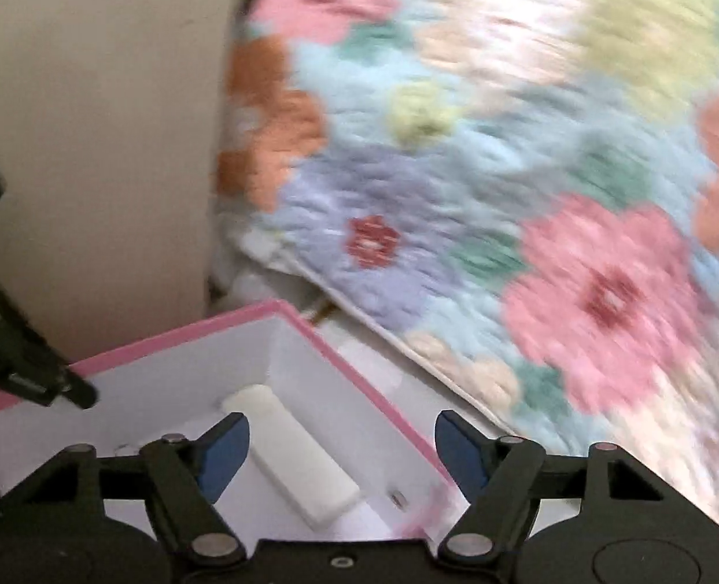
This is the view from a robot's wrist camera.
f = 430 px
what is distance of point (334,417) to the camera
12.9 inches.
what is distance of point (342,452) to the camera
12.9 inches.
what is distance of point (593,390) to the camera
10.7 inches.
what is distance of point (644,444) to the camera
9.2 inches.
what is distance of point (505,311) to the camera
12.7 inches.
what is distance of point (66,32) to the camera
7.2 inches.
Estimate the real-world distance between point (342,452) and point (644,444).
9.1 inches.
How far does point (93,350) lie from the point of view of this shot?
13.0 inches.
